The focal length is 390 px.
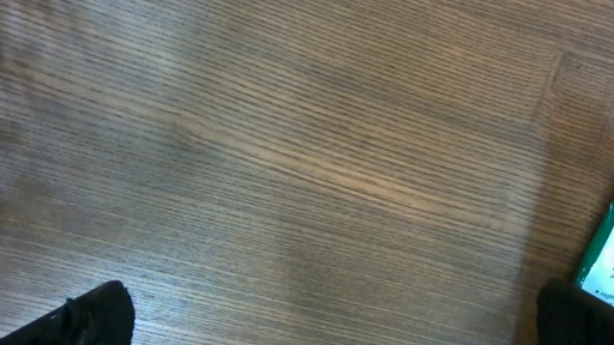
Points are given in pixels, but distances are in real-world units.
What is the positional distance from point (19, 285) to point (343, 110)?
7.12 inches

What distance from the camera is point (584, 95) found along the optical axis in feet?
0.593

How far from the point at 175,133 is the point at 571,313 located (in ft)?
0.556

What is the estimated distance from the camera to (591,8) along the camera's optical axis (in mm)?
176

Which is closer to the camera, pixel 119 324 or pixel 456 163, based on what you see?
pixel 119 324

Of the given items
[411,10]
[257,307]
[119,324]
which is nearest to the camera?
[119,324]

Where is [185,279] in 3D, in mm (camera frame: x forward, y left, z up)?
(199, 60, -53)

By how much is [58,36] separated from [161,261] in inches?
4.56

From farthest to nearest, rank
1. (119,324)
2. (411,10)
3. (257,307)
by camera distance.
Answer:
(257,307), (411,10), (119,324)

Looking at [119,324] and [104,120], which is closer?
[119,324]

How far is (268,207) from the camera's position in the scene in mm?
193

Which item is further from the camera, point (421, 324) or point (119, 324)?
point (421, 324)

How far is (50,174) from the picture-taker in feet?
0.637

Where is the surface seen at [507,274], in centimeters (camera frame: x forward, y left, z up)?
(19.3, -10.3, -5.3)

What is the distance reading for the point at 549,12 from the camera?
17.7 centimetres

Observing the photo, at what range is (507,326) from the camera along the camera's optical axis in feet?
0.645

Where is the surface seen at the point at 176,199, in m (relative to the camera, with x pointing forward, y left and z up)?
(0.194, 0.062, -0.013)

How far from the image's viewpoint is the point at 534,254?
191 millimetres

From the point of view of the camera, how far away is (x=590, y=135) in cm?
18.3

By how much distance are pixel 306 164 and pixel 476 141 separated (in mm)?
84

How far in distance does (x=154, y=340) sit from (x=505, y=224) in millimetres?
187

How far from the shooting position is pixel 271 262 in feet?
0.644

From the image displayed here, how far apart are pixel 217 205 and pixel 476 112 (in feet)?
0.441
